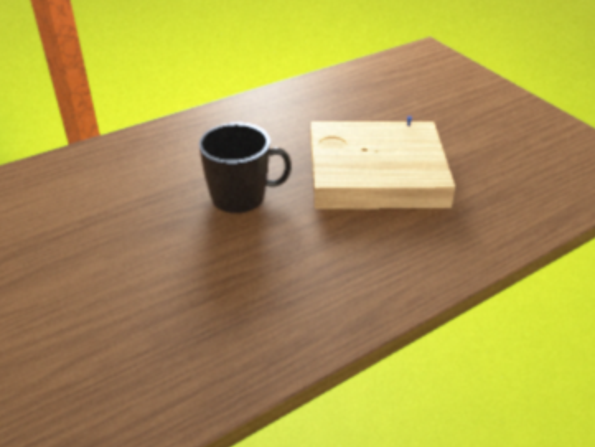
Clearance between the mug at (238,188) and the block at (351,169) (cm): 3.2
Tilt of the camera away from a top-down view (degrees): 49
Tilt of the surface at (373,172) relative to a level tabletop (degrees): 0
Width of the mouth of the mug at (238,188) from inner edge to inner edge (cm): 8.5
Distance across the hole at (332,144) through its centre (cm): 4.1
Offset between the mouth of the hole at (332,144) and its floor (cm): 0.4
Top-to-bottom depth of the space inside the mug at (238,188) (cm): 8.8
